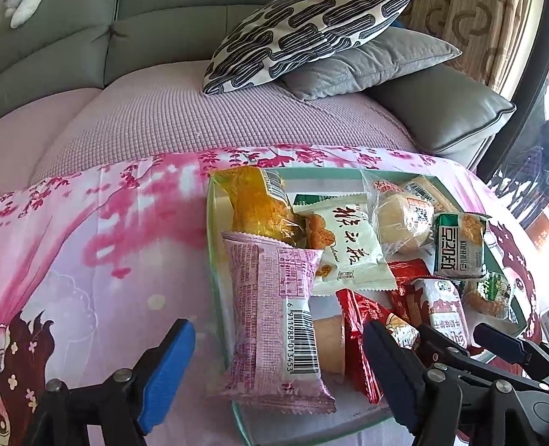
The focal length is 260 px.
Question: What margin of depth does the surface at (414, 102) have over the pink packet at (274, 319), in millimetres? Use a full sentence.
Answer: From the viewpoint, the surface at (414, 102) is farther than the pink packet at (274, 319) by approximately 337 millimeters.

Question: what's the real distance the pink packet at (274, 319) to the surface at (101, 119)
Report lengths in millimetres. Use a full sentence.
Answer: The actual distance between the pink packet at (274, 319) and the surface at (101, 119) is close to 465 millimeters.

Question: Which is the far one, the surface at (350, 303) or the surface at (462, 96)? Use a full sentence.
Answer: Out of the surface at (350, 303) and the surface at (462, 96), the one further from the camera is the surface at (462, 96).

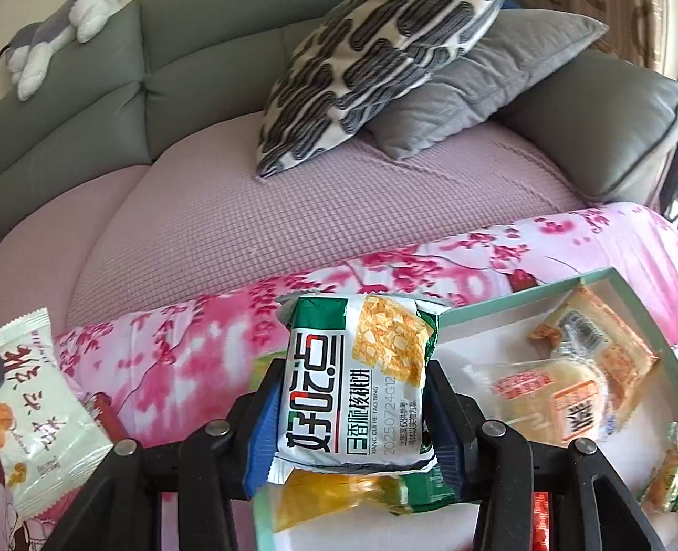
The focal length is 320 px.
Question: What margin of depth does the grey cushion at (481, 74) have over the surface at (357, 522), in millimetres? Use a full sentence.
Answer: From the viewpoint, the grey cushion at (481, 74) is farther than the surface at (357, 522) by approximately 182 millimeters.

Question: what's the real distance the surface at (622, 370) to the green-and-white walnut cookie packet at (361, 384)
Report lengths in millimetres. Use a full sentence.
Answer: The actual distance between the surface at (622, 370) and the green-and-white walnut cookie packet at (361, 384) is close to 164 millimeters.

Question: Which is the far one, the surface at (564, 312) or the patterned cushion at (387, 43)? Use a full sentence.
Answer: Out of the surface at (564, 312) and the patterned cushion at (387, 43), the one further from the camera is the patterned cushion at (387, 43).

